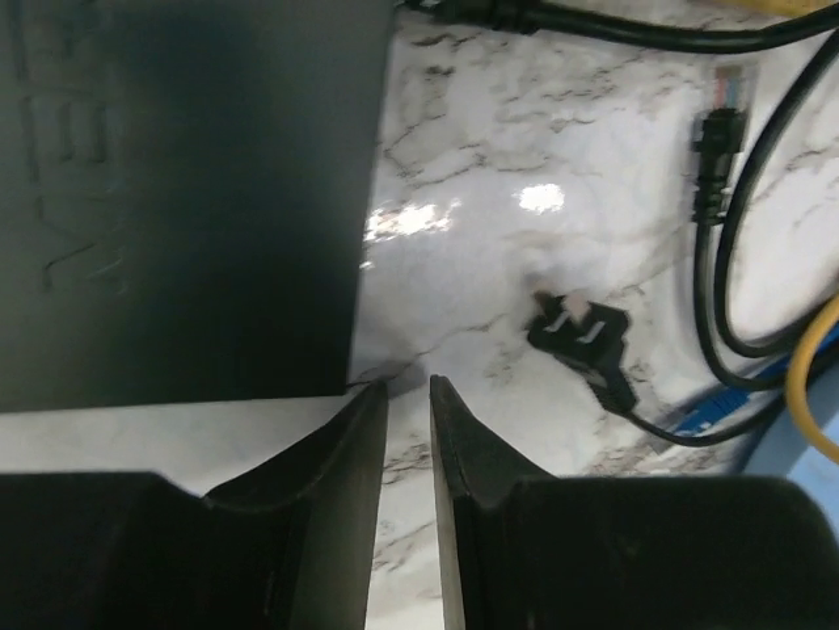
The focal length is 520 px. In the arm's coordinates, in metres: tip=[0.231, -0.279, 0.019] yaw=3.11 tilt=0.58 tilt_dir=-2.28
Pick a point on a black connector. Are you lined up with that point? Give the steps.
Black connector: at (721, 131)
Spot straight below the gripper: (395, 378)
Gap right in the image: about 0.100 m
Gap up in the image: about 0.067 m
Image right, in the arm's axes = (cos(yaw), sin(yaw)) = (cos(3.11), sin(3.11)) = (-1.000, 0.032)
Image up, in the arm's axes = (-sin(yaw), cos(yaw)) = (-0.032, -1.000)
Move = gap right * image right + gap up * image up = 0.100 * (-1.000, 0.032) + 0.067 * (-0.032, -1.000) = (-0.102, -0.064) m
Target = tip + move = (0.231, -0.279) + (-0.102, -0.064) = (0.129, -0.343) m
Distance to move = sqrt((-0.102)^2 + (-0.064)^2) = 0.120 m
Lined up (within 0.02 m)? 0.120 >= 0.02, so no
